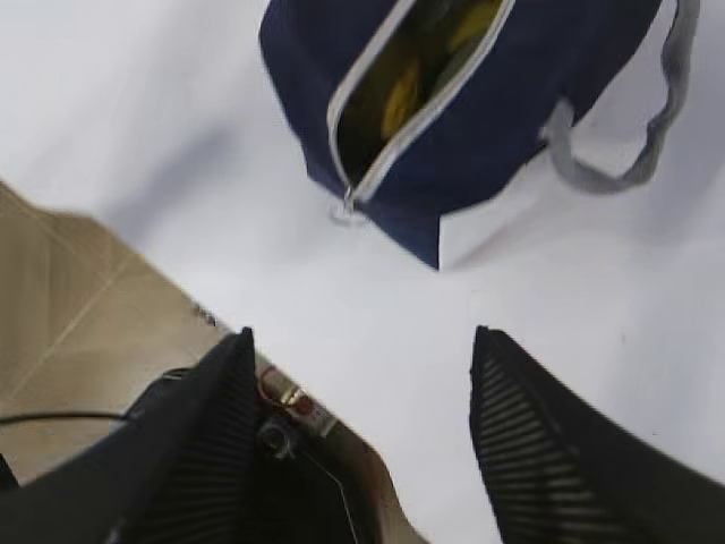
Operator: What is the true 3D distance from the surface at <670, 260> to the surface at <171, 229>?
(a) 167.7cm
(b) 81.4cm
(c) 345.3cm
(d) 39.5cm
Robot: (d)
Operator: I'm trying to tell which is farther from the camera, the surface at <209, 347> or the surface at <171, 229>.
(a) the surface at <171, 229>
(b) the surface at <209, 347>
Robot: (b)
Operator: Report the point-to-point distance between the surface at <209, 347> and the surface at <426, 431>.
(a) 100.4cm
(b) 69.1cm
Robot: (a)
Operator: Okay, the surface at <426, 431> versus the surface at <378, 498>: which one's closer to the camera?
(a) the surface at <426, 431>
(b) the surface at <378, 498>
Robot: (a)
Operator: Compute the depth of the surface at <569, 332> in camera coordinates.
(a) 70.2cm
(b) 40.9cm
(c) 120.6cm
Robot: (b)
